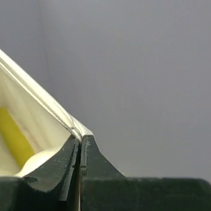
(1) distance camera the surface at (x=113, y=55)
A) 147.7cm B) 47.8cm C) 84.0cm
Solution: C) 84.0cm
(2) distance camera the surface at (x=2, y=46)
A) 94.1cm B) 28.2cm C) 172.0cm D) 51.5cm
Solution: A) 94.1cm
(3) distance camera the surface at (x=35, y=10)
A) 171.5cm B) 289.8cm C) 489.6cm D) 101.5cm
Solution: D) 101.5cm
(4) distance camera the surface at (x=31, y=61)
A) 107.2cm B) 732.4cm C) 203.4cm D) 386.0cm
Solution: A) 107.2cm
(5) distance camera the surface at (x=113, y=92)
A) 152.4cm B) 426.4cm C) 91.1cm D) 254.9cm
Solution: C) 91.1cm
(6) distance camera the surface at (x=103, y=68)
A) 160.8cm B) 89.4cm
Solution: B) 89.4cm
